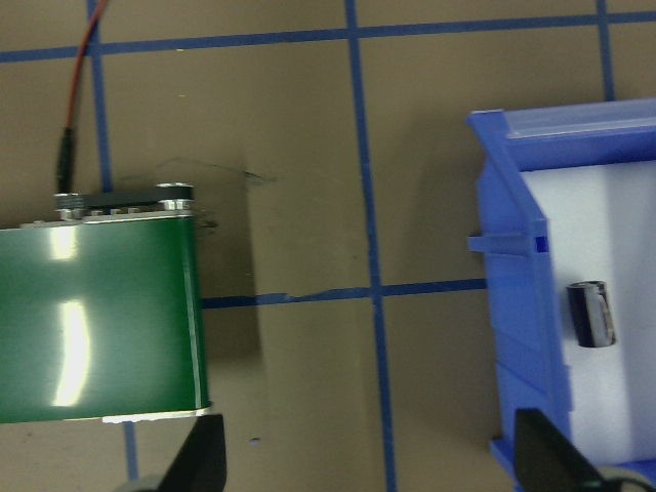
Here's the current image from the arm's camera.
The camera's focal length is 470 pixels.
The spot at column 481, row 90 is at a depth of 443 millimeters.
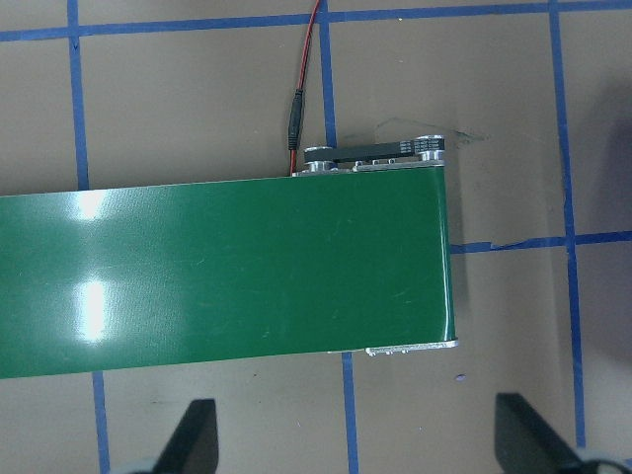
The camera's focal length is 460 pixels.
The spot at column 417, row 440 is at a depth of 465 millimeters.
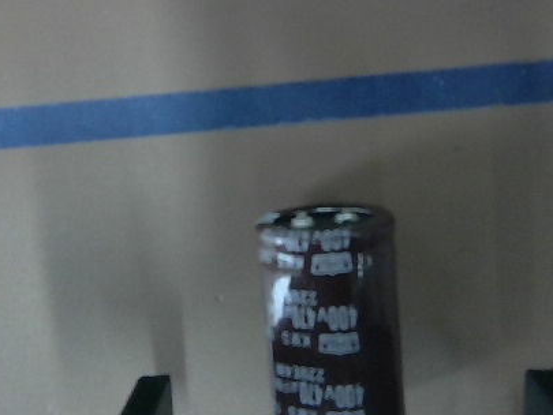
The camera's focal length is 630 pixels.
The spot at column 116, row 225 is at a depth of 158 millimeters.
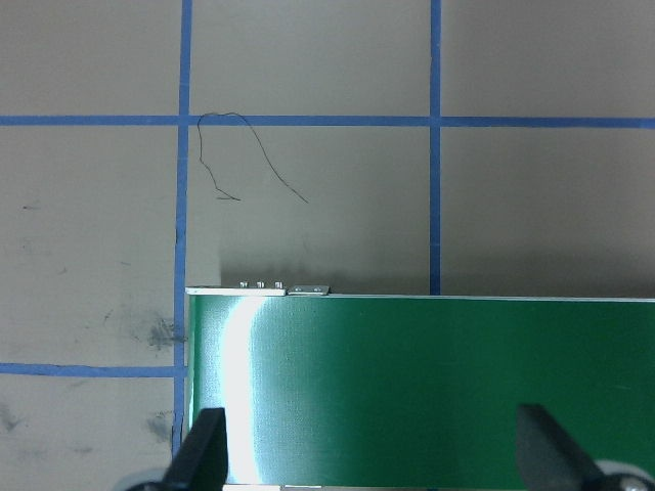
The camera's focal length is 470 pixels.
The spot at column 350, row 390 is at a depth of 381 millimeters.
